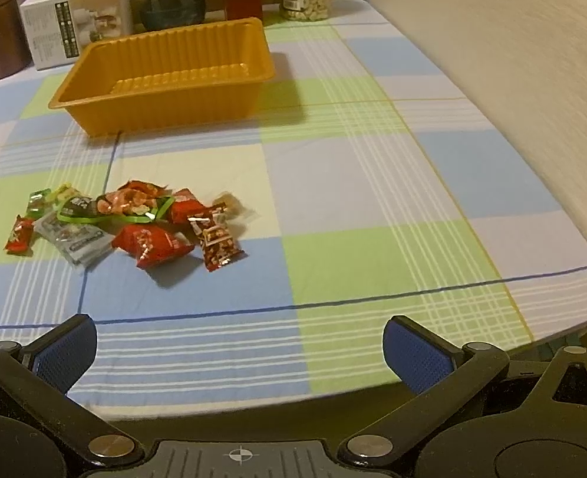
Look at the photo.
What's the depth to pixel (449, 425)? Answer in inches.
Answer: 2.7
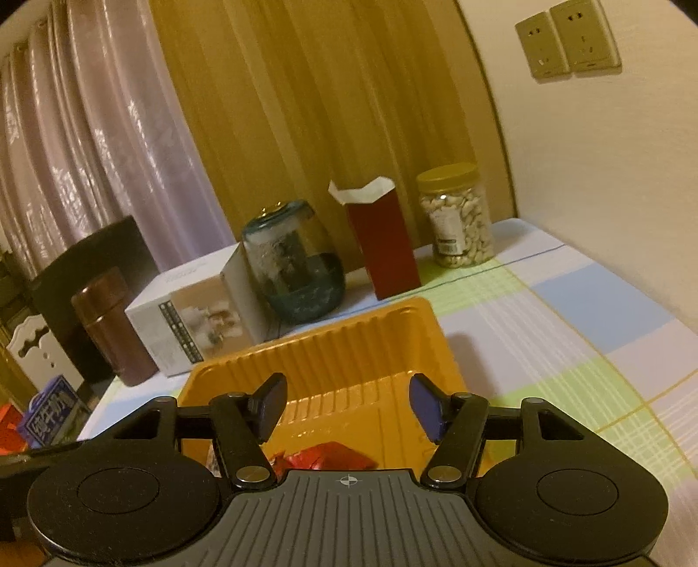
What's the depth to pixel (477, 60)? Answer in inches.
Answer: 16.5
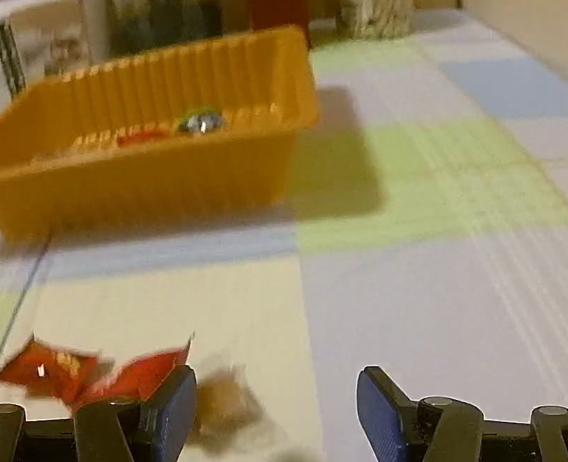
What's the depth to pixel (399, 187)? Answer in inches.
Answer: 13.4
